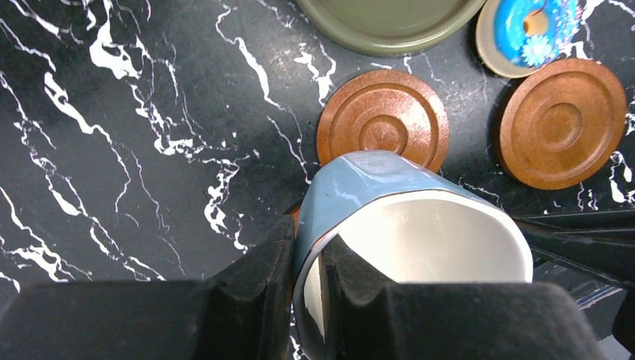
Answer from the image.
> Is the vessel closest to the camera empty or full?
It appears empty.
> Which one is closer up, the blue donut at [532, 34] or pixel [519, 134]?
The blue donut at [532, 34]
> How far is the light-blue mug at [359, 180] away from the blue donut at [532, 34] (centimetres)?
About 20.6 cm
> distance from camera to the light-blue mug at [359, 180] (centimetres)?
About 12.8 cm
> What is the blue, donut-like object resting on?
A pale, round base.
> distance camera pixel [106, 116]
Report lengths in centimetres.
About 25.7 cm
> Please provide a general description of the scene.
A gripper with dark fingers holds a light-blue cup with a white interior above a dark, marble-patterned surface with white veins. Round brown wooden coasters lie on the surface. A green dish and a blue, donut-like object on a pale round base are visible near the top edge.
